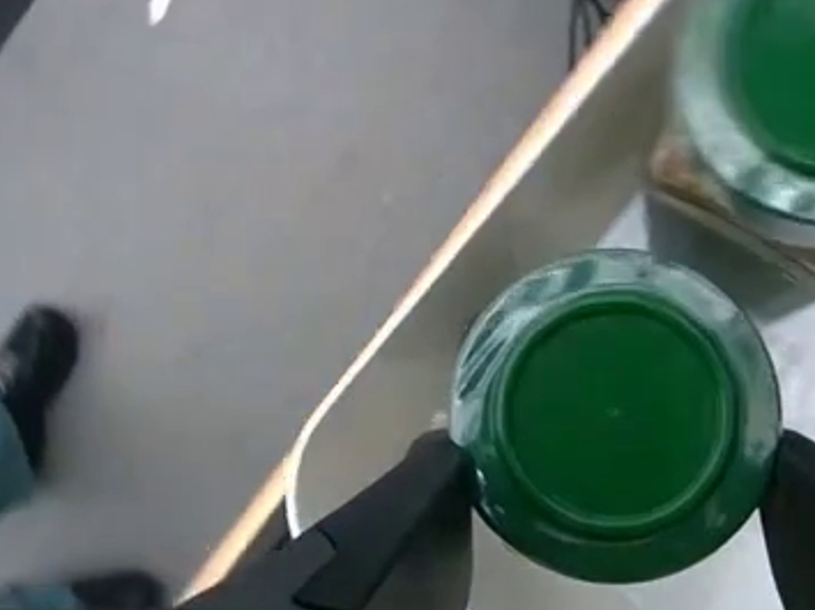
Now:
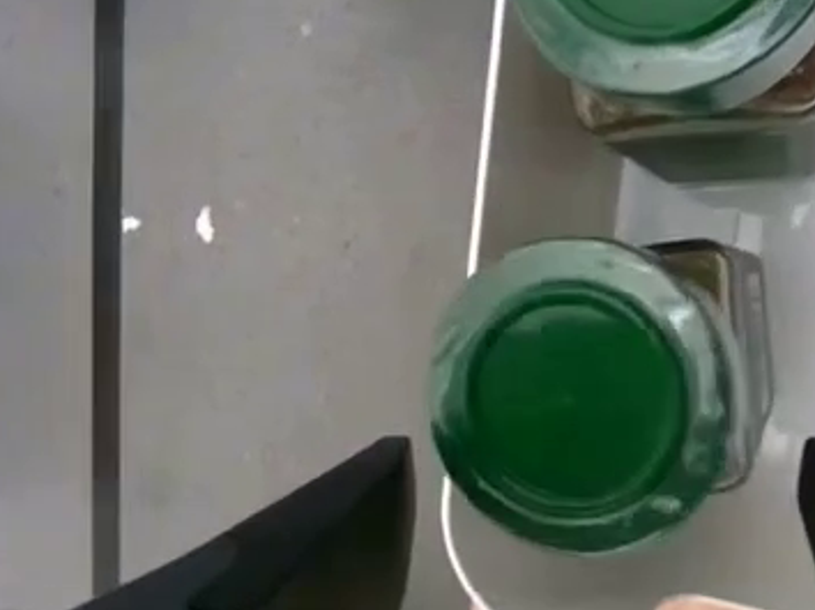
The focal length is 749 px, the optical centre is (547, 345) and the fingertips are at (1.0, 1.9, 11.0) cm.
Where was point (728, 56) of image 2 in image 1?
[804, 202]
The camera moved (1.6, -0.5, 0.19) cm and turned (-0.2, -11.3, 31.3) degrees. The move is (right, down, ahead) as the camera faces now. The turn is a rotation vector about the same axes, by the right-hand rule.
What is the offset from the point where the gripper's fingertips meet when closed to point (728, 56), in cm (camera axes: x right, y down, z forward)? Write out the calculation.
In image 1: (804, 202)
Lens distortion: small
With the camera's turn undone = (804, 202) rotated by (0.2, 11.3, -31.3) degrees = (849, 25)
Disparity in x = 849 - 728 = 121 px
Pixels from centre = 849 - 547 = 302 px
Depth = (focal length × move right - pixels from centre × move ahead) / disparity = (749 × 1.6 - 302 × 0.19) / 121 = (1198.4 - 57.38) / 121 = 1141.02 / 121 = 9.4 cm
Right of the camera = (x - centre x) × depth / focal length = (728 - 547) × 9.4 / 749 = 2.3 cm
Down from the camera = (y - centre y) × depth / focal length = (56 - 345) × 9.4 / 749 = -3.6 cm
Offset = (right, down, depth) - fingertips = (2.3, -3.6, 9.4) - (1.0, 1.9, 11.0) = (1.3, -5.5, -1.6) cm
Would the fingertips close on that exact spot? no
